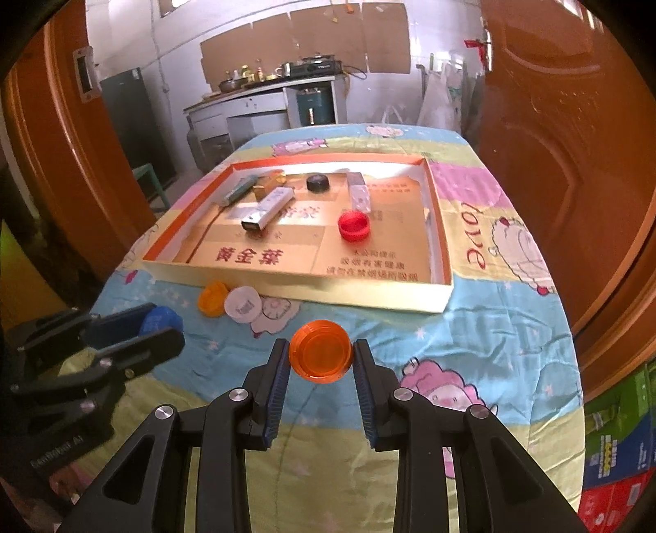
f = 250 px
Input: How far away from the viewer does pixel [522, 402] sit? A rough figure will do. Spell it out.
Output: One hundred twenty millimetres
Input: How far away from the viewer does pixel [224, 374] sit? A rough figure will do. Spell it out.
Output: One hundred sixty-nine millimetres
Input: How far away from the viewer does pixel [190, 156] sit? A rough figure will do. Spell it out.
Output: Two thousand two hundred seventy-seven millimetres
Input: How far away from the viewer does pixel [390, 300] sit? A rough figure will do. Spell it out.
Output: One hundred seventy-six millimetres
